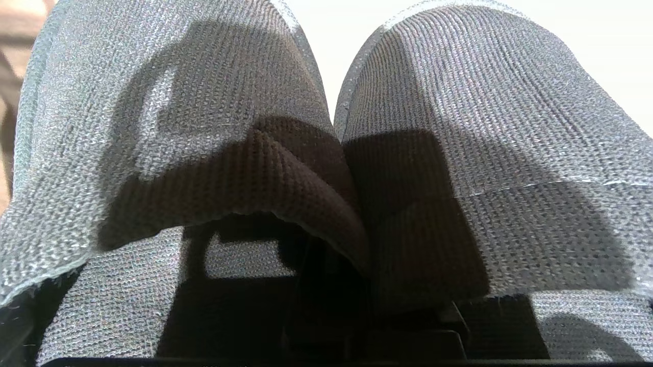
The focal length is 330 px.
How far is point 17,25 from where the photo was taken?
1.458ft

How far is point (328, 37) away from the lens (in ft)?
1.443

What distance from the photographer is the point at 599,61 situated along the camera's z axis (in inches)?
17.25

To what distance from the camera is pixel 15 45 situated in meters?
0.453

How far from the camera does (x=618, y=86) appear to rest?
0.447 meters
